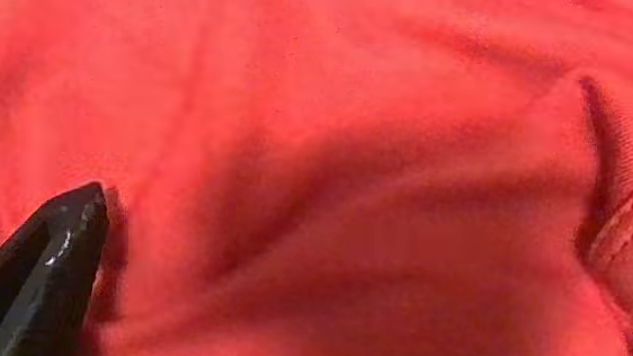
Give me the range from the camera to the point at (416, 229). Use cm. 11.1 cm
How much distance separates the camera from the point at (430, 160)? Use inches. 4.5 in
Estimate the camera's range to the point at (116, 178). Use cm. 12.0 cm
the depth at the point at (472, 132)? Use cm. 11.5 cm
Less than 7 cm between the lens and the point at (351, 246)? no
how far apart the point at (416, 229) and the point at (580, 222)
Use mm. 26 mm
